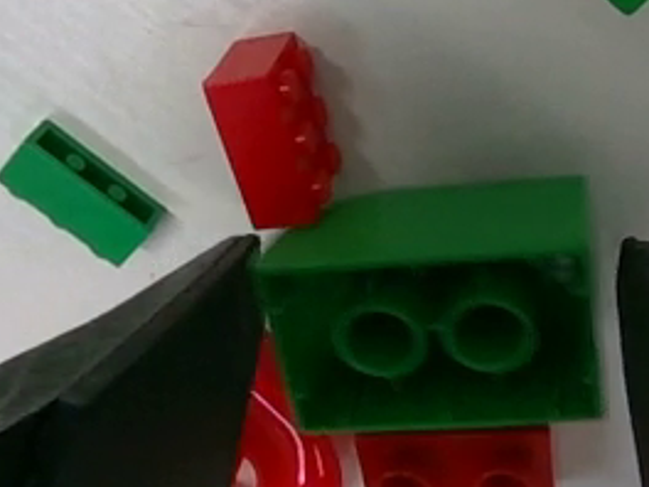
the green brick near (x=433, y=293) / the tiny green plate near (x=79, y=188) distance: 60 mm.
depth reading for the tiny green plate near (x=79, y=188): 157 mm.
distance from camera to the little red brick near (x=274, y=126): 132 mm.
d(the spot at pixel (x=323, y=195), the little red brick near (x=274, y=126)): 14 mm.
